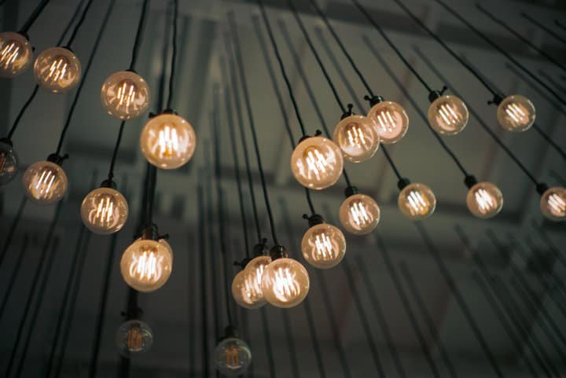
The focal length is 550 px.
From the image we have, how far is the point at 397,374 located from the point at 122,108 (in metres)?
7.70

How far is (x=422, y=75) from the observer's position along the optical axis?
6.86 meters

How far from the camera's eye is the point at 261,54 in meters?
6.80

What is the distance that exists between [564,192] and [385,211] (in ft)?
15.2

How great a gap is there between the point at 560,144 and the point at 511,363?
14.3ft

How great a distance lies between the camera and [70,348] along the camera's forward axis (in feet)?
25.1

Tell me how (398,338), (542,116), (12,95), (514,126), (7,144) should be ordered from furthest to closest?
(398,338) > (542,116) > (12,95) > (514,126) > (7,144)

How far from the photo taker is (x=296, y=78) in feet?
23.2

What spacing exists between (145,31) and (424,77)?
3.43 meters

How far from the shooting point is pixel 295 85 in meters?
7.12

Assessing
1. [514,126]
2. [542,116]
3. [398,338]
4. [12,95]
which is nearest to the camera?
[514,126]

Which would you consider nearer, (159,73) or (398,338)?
(159,73)

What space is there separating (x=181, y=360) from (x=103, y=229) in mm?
5883

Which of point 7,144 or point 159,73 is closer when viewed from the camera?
point 7,144

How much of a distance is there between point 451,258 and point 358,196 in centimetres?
612

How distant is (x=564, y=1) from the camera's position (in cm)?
634

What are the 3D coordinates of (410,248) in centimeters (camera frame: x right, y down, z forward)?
(205, 96, 891)

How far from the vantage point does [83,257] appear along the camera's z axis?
499 cm

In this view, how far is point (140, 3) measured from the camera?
5562mm

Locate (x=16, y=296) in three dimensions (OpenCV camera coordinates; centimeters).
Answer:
(-354, 143, 738)

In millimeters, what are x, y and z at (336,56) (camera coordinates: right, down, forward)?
(658, -1623, 6773)

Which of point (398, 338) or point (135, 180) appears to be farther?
point (398, 338)

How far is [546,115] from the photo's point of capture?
288 inches
